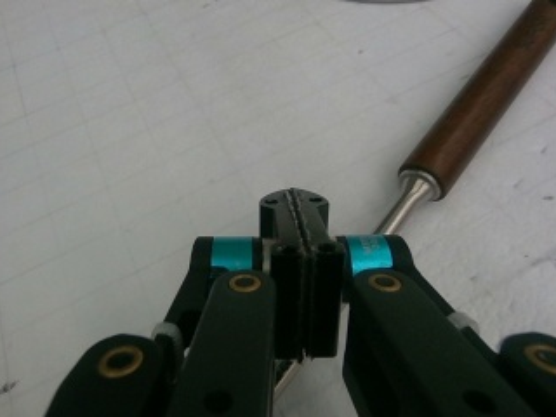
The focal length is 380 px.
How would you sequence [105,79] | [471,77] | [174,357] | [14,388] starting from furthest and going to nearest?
[105,79], [471,77], [14,388], [174,357]

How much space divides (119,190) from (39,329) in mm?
56

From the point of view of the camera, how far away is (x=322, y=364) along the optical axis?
108 millimetres

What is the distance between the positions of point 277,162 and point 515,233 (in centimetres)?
8.4

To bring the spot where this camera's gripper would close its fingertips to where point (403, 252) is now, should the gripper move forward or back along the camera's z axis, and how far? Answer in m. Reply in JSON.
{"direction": "back", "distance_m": 0.032}

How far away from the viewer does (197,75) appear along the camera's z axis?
171mm

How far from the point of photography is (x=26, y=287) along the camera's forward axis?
126 millimetres

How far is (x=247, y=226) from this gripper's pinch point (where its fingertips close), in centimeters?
2.4

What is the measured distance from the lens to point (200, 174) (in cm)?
14.6

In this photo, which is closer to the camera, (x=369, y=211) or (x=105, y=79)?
(x=369, y=211)

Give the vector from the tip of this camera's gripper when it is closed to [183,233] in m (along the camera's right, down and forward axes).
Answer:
(-0.035, 0.003, 0.021)

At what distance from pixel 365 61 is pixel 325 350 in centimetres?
13.5

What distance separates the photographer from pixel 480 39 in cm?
17.2

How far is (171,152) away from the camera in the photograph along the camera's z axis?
0.152m

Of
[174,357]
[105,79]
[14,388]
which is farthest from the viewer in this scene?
[105,79]

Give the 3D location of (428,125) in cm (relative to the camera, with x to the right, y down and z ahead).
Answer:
(5.8, -3.2, 15.2)

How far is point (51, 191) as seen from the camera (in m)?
0.145

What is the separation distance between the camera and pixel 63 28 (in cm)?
19.4

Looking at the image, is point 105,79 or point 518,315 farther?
point 105,79

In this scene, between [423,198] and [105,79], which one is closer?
[423,198]

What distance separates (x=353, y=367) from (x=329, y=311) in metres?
0.011

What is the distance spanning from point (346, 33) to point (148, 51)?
96 millimetres

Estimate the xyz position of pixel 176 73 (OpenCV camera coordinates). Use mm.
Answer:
(-47, -63, 173)

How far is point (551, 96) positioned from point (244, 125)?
4.80 inches

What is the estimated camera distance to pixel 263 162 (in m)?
0.147

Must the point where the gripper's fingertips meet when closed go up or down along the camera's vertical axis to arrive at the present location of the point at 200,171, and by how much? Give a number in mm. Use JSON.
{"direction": "up", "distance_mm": 21}

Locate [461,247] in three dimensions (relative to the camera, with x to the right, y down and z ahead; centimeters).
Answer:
(5.9, 1.3, 12.7)
